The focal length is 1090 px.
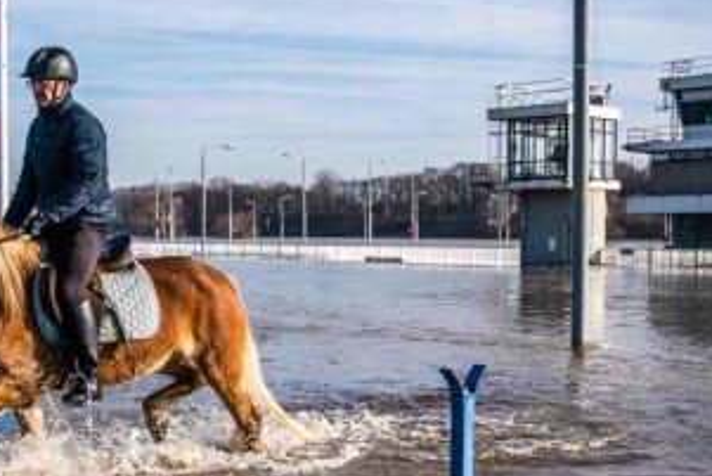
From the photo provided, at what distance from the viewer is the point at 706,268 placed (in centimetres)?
5717

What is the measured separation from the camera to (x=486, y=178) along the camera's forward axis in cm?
6541

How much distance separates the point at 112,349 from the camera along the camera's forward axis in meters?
8.55

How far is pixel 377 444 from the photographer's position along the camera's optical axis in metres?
10.6

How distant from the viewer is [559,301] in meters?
32.5

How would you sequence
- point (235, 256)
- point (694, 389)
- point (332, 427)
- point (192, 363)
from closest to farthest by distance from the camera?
point (192, 363), point (332, 427), point (694, 389), point (235, 256)

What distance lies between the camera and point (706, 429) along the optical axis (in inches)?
463

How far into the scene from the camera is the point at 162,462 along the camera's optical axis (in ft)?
30.3

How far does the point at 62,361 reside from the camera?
8.32 m

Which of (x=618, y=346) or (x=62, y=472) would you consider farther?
(x=618, y=346)

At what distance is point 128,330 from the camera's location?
853cm

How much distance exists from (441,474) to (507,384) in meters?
5.74

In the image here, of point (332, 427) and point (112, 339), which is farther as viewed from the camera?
point (332, 427)

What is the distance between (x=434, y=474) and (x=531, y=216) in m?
53.9

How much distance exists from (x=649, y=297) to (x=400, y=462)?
26957 millimetres

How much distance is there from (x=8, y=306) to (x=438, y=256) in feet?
196

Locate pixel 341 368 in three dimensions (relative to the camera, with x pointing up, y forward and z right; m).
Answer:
(-1.96, 16.47, -0.22)

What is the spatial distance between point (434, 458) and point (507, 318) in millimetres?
16235

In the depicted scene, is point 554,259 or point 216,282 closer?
point 216,282

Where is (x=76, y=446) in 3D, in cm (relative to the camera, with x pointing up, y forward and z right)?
(-187, 956, -250)

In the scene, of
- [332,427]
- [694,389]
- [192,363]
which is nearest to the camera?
[192,363]

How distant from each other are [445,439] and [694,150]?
243 ft

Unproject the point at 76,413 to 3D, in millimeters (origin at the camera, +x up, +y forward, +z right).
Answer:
(-1968, 11949, -3125)
